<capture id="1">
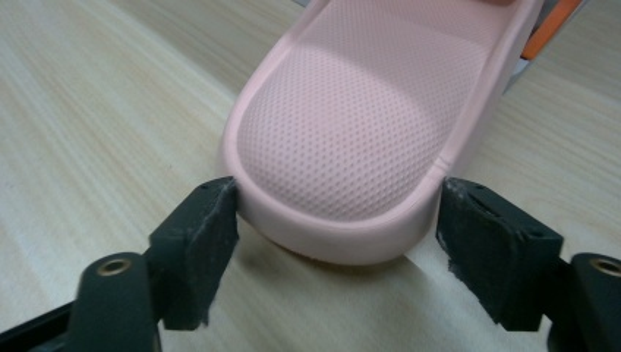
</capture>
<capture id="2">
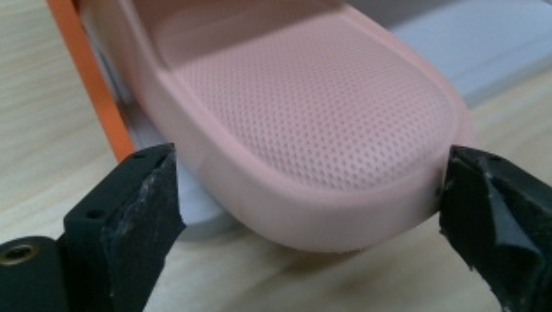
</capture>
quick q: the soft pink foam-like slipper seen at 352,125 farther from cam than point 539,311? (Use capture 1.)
Yes
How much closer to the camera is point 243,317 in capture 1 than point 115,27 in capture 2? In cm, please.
5.3
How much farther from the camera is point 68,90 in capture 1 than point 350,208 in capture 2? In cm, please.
5.0
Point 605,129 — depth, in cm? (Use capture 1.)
15.9
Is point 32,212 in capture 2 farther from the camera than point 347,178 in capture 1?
Yes
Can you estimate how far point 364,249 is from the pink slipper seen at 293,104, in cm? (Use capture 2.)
5.9
